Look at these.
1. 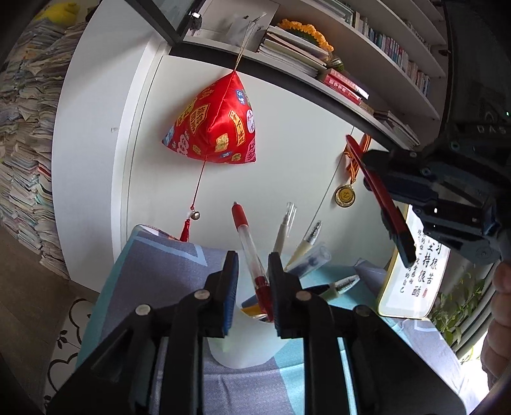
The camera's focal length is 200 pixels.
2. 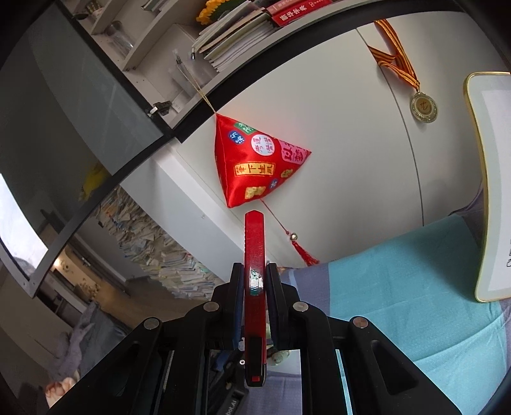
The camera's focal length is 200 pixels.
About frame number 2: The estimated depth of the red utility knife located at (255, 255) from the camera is 115 millimetres.
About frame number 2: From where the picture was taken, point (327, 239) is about 563 millimetres away.
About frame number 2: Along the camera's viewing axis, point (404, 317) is 165 millimetres out.
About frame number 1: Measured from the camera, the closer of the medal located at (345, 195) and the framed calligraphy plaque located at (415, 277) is the framed calligraphy plaque.
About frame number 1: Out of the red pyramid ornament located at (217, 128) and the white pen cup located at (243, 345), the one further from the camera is the red pyramid ornament.
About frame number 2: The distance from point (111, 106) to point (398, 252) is 683 millimetres.
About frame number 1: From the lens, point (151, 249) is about 231 millimetres away.
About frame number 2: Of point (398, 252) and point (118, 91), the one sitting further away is point (118, 91).
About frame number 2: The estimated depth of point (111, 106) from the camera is 345 millimetres.
